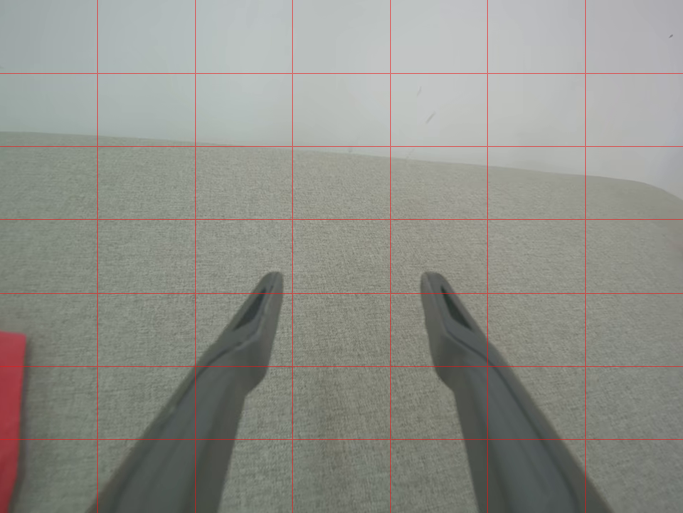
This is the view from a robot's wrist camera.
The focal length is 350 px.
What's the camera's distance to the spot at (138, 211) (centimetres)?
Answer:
The depth is 23.3 centimetres.
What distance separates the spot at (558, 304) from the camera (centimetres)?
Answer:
24.2 centimetres or so.
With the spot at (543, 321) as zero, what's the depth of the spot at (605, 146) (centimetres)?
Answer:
About 41.9 centimetres further away.
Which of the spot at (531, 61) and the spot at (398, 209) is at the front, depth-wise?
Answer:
Closer: the spot at (398, 209)
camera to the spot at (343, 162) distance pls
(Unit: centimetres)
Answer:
Roughly 35.2 centimetres.
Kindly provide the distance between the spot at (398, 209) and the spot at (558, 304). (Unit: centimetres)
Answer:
Roughly 13.8 centimetres in a straight line.
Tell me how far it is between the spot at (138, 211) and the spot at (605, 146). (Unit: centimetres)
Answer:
Close to 78.7 centimetres.
